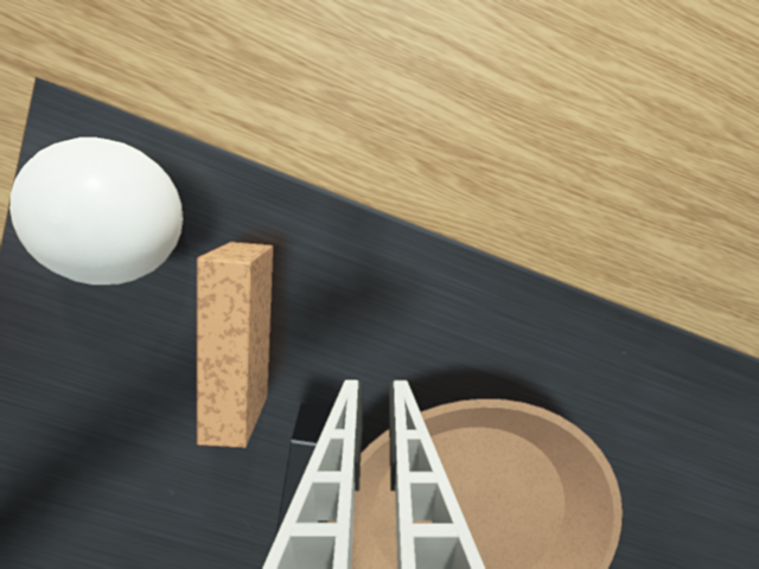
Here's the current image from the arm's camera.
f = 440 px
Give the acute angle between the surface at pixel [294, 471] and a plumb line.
89°
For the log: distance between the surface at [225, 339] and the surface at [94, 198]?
3.0 inches
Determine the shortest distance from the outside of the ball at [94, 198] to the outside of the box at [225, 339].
0.7 inches
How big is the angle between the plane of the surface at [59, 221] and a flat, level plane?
5°
